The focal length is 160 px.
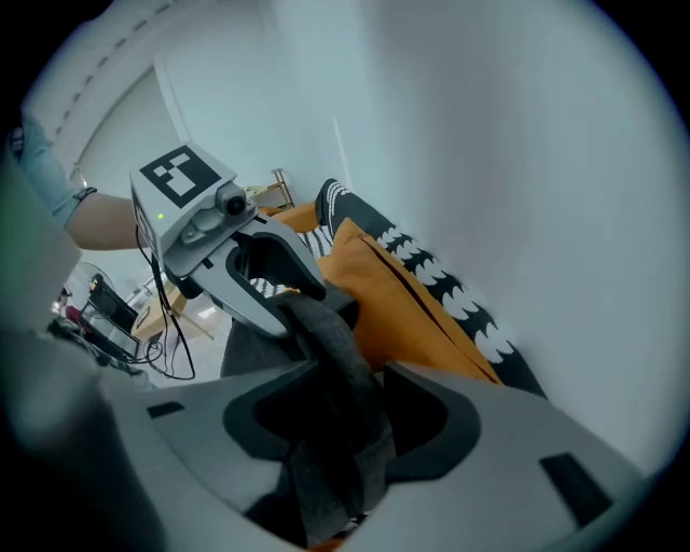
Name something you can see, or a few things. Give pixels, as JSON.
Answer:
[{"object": "grey strap", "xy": [335, 357]}]

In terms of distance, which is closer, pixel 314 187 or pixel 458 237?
pixel 458 237

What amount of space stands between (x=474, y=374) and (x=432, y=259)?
17.8 centimetres

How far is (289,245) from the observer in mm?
161

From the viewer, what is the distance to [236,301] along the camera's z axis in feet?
0.358

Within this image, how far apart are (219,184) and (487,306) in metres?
0.306

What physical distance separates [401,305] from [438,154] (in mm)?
187

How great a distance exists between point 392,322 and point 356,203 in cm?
48.4

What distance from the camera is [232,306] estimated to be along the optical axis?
10.5cm

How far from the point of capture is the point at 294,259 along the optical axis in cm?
15.9

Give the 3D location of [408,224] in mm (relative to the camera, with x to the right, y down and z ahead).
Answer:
(118, -104, 299)

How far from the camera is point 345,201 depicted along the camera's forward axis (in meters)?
0.600

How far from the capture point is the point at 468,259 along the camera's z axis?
0.582 ft

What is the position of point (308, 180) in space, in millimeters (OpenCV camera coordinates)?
(-358, -906, 1360)

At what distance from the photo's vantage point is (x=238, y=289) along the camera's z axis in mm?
114

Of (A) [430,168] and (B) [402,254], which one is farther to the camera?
(B) [402,254]

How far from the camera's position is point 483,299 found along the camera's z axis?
16.6 centimetres

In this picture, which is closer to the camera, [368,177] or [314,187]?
[368,177]
